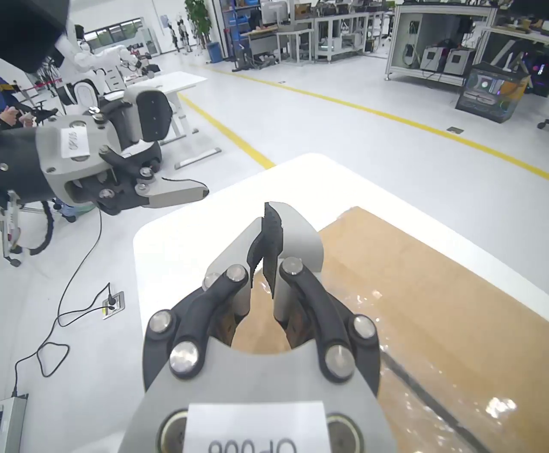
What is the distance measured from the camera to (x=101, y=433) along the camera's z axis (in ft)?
2.280

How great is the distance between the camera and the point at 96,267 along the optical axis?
124.3 centimetres

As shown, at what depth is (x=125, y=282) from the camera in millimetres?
1144

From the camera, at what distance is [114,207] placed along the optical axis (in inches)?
6.61

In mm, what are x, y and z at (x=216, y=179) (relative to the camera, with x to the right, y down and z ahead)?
(-414, -337, 1694)

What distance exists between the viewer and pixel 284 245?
0.096 m

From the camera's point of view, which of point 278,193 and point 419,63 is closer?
point 278,193

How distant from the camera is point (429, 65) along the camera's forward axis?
2307 millimetres

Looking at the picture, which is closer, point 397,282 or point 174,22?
point 397,282

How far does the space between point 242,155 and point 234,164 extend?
0.134 metres

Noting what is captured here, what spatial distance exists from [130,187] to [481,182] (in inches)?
75.09

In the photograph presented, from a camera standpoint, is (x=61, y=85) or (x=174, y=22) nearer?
(x=61, y=85)

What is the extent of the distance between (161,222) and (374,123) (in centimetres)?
218.7

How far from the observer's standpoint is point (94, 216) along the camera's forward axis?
1.584 meters

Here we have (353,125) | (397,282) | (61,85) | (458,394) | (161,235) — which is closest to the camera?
(458,394)

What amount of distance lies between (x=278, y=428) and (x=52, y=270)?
1.879 m

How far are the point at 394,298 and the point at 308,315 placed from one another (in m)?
0.135

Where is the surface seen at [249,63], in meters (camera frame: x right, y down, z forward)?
(-0.367, -3.557, 4.489)

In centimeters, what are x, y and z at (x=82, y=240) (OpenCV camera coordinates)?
(-130.1, 14.2, 141.9)

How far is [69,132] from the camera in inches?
6.57

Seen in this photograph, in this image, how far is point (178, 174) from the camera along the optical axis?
1.825 m

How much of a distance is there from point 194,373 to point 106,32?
7.121 metres

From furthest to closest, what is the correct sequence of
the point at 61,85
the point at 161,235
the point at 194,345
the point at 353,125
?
the point at 353,125
the point at 61,85
the point at 161,235
the point at 194,345
